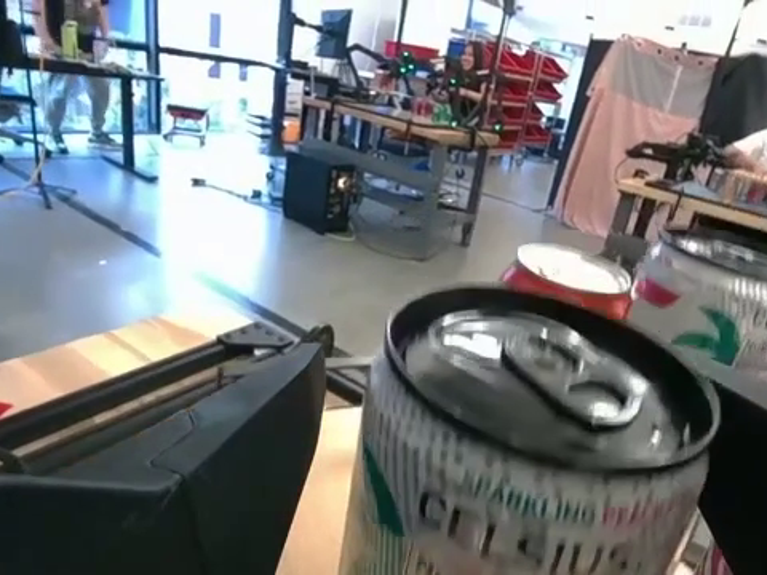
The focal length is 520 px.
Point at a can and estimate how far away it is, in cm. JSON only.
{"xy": [540, 417], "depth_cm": 7.4}
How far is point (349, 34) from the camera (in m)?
3.776
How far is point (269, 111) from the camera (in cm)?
460.0
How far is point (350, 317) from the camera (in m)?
2.602
